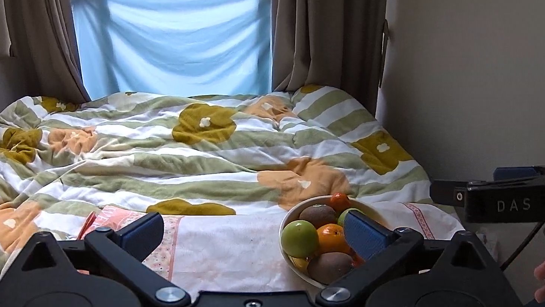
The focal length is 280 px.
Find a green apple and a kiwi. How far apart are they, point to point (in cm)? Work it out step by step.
Green apple: pixel (300, 236), depth ≈ 36.9 cm
Kiwi: pixel (327, 266), depth ≈ 34.1 cm
Gap across the image ≈ 5.0 cm
Depth gap = 36.9 - 34.1 = 2.8 cm
Total distance = sqrt(gap across the image^2 + depth gap^2) = sqrt(5.0^2 + 2.8^2) = 5.7 cm
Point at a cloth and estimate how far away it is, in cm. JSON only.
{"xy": [189, 42], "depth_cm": 147.2}
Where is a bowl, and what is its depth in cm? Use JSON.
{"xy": [321, 200], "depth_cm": 48.5}
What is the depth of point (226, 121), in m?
1.061
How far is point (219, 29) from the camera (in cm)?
145.5
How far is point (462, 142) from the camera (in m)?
0.853
